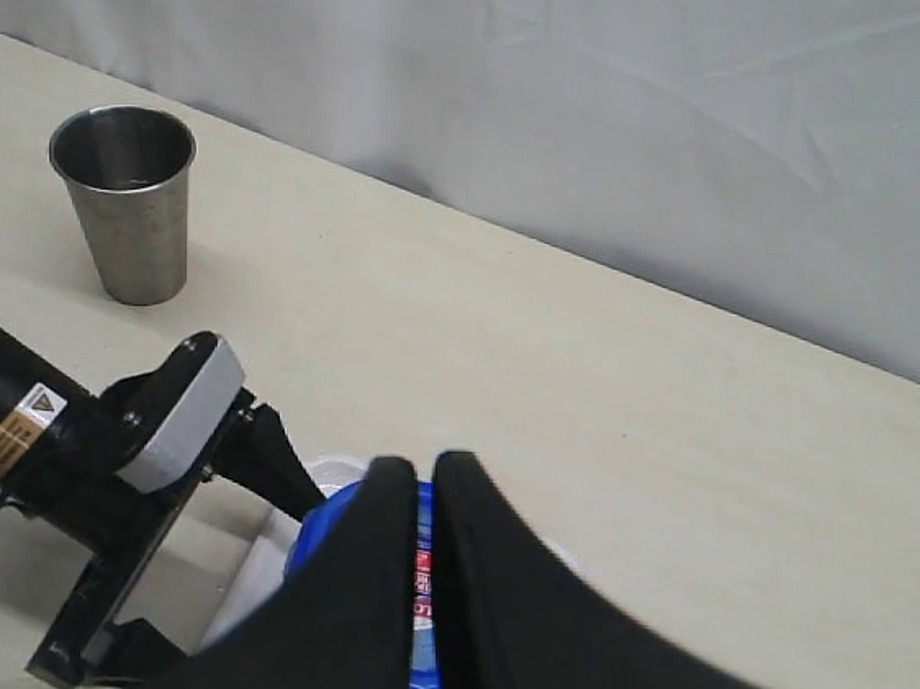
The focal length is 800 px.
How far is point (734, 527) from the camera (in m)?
0.56
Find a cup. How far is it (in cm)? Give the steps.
Location: (121, 159)
Edge pixels: (121, 105), (121, 301)
Size in the image = 301 - 105 = 196 px
Real size ≈ 14.0 cm
Depth = focal length · real size / size in the image = 800 · 14.0 / 196 = 57.1 cm
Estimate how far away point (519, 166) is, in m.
0.70
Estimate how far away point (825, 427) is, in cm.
63.5
